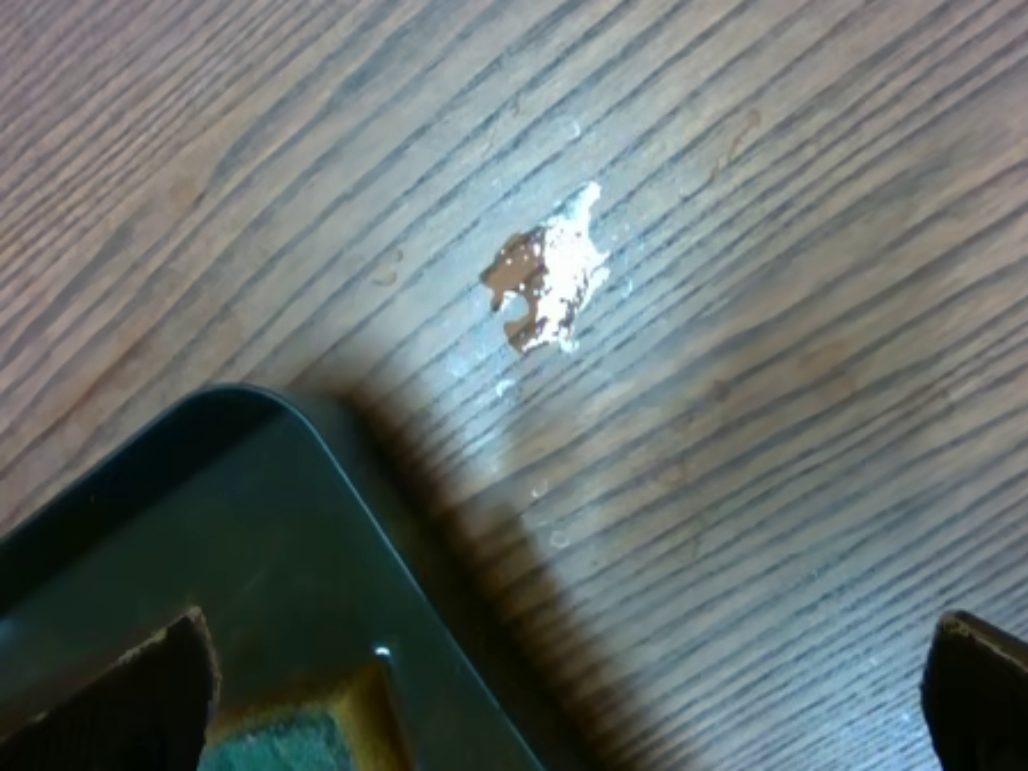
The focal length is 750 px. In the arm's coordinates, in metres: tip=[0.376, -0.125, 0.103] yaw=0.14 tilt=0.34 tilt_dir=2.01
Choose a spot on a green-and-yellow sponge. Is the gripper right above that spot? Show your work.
Green-and-yellow sponge: pixel (298, 746)
Going straight down, the gripper lands at: (608, 462)
Error right in the image ≈ -0.078 m
Error up in the image ≈ -0.071 m
Image right, in the arm's axes = (cos(yaw), sin(yaw)) = (cos(0.14), sin(0.14)) = (0.990, 0.140)
Image up, in the arm's axes = (-sin(yaw), cos(yaw)) = (-0.140, 0.990)
Move = error right · image right + error up · image up = -0.078 · (0.990, 0.140) + (-0.071) · (-0.140, 0.990) = (-0.067, -0.081) m
New position = tip + move = (0.376, -0.125) + (-0.067, -0.081) = (0.309, -0.206) m
Distance to move = √((-0.067)² + (-0.081)²) = 0.105 m
Lined up (within 0.02 m)? 0.105 ≥ 0.02, so no
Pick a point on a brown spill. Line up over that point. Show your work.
Brown spill: pixel (546, 277)
Going straight down, the gripper lands at: (608, 462)
Error right in the image ≈ -0.017 m
Error up in the image ≈ 0.050 m
Image right, in the arm's axes = (cos(yaw), sin(yaw)) = (cos(0.14), sin(0.14)) = (0.990, 0.140)
Image up, in the arm's axes = (-sin(yaw), cos(yaw)) = (-0.140, 0.990)
Move = error right · image right + error up · image up = -0.017 · (0.990, 0.140) + 0.050 · (-0.140, 0.990) = (-0.024, 0.047) m
New position = tip + move = (0.376, -0.125) + (-0.024, 0.047) = (0.352, -0.078) m
Distance to move = √((-0.024)² + 0.047²) = 0.053 m
Lined up to begin with (within 0.02 m)? 0.053 ≥ 0.02, so no
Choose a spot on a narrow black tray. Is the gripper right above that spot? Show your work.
Narrow black tray: pixel (184, 563)
Going straight down, the gripper lands at: (608, 462)
Error right in the image ≈ -0.126 m
Error up in the image ≈ -0.035 m
Image right, in the arm's axes = (cos(yaw), sin(yaw)) = (cos(0.14), sin(0.14)) = (0.990, 0.140)
Image up, in the arm's axes = (-sin(yaw), cos(yaw)) = (-0.140, 0.990)
Move = error right · image right + error up · image up = -0.126 · (0.990, 0.140) + (-0.035) · (-0.140, 0.990) = (-0.120, -0.052) m
New position = tip + move = (0.376, -0.125) + (-0.120, -0.052) = (0.256, -0.177) m
Distance to move = √((-0.120)² + (-0.052)²) = 0.131 m
Lined up (within 0.02 m)? 0.131 ≥ 0.02, so no
